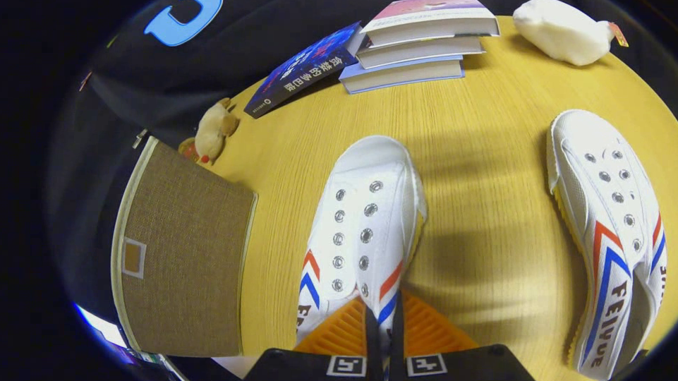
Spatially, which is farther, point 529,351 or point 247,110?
point 247,110

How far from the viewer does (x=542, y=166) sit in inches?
5.27

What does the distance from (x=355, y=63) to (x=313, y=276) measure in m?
0.32

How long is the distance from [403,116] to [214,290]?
317 mm

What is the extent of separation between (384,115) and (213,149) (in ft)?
1.35

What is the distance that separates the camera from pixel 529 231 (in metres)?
0.12

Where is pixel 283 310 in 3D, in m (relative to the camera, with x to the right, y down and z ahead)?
(-0.065, 0.139, 0.206)

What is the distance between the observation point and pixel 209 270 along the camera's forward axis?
0.22 m

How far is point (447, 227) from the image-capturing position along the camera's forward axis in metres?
0.16

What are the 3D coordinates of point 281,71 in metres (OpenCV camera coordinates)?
(-0.136, -0.285, 0.421)

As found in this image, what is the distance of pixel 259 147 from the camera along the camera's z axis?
0.40 meters

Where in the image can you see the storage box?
[183, 250]

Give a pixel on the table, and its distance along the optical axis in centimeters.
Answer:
[494,152], 16.5 centimeters

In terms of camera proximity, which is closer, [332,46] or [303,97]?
[332,46]

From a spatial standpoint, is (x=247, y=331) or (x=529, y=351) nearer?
(x=529, y=351)

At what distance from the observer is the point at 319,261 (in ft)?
0.49

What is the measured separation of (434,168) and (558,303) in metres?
0.17

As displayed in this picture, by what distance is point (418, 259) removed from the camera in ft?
0.53

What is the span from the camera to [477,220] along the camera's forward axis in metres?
0.15
